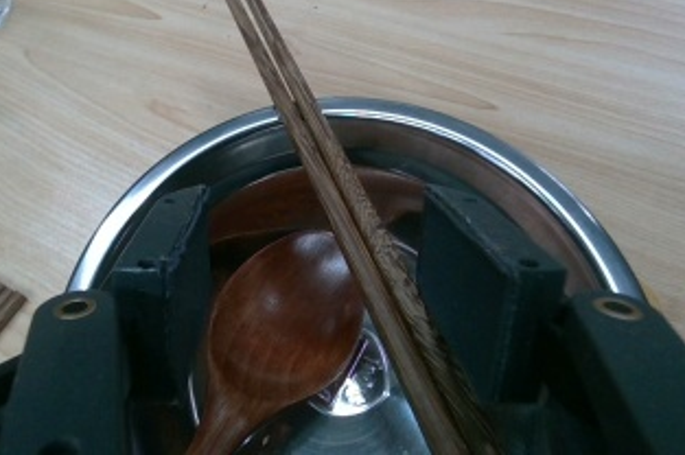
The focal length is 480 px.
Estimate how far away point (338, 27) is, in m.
0.236
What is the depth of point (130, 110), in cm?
22.3
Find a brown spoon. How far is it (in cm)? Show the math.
Location: (287, 313)
Edge pixels: (221, 288), (299, 399)
Apparent span = sqrt((299 - 221)^2 + (399 - 288)^2) = 136 px
Physical span ≈ 3.9 cm
Distance = focal length * physical span / apparent span = 480 * 3.9 / 136 = 13.8 cm
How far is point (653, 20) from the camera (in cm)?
21.3
